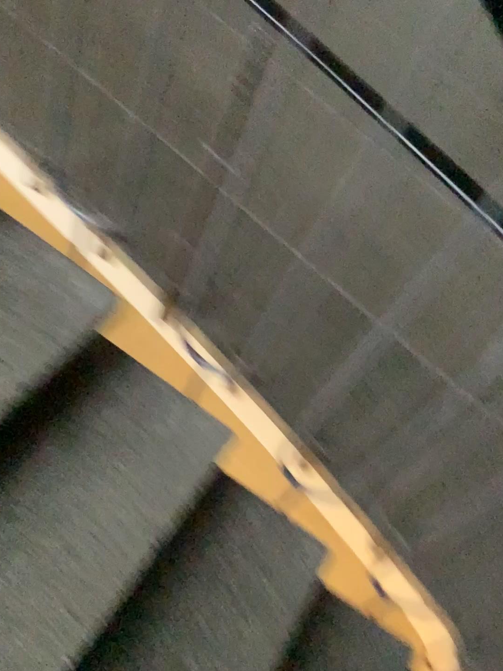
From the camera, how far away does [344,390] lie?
2.00 meters

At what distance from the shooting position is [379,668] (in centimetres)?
153

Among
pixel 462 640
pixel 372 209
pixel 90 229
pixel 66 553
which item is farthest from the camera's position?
pixel 372 209

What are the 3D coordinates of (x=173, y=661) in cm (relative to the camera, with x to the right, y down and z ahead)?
(-13, 56, 126)

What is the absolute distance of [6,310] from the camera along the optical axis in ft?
3.90

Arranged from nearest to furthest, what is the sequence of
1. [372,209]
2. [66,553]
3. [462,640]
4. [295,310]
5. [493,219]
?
[66,553] < [462,640] < [295,310] < [372,209] < [493,219]

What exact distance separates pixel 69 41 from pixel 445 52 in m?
1.72

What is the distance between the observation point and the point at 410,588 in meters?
1.90

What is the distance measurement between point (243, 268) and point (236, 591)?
111 cm

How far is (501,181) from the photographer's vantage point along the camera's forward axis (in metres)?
2.92

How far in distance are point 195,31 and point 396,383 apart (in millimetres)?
1620

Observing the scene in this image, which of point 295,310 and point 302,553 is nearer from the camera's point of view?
point 302,553

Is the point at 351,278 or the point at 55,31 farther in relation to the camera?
the point at 55,31

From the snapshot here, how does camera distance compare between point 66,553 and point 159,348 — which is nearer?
point 66,553

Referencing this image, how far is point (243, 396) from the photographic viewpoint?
2025 millimetres

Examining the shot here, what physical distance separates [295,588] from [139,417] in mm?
451

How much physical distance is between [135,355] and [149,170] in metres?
1.11

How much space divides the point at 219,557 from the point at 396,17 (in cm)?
289

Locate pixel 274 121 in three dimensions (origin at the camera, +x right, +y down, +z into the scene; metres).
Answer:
(0.09, -0.78, 2.68)

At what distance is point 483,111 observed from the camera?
3.19 metres

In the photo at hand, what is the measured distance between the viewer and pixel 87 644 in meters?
1.12

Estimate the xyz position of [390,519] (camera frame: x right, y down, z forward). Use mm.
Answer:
(362, 481, 1920)

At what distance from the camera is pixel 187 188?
7.73ft
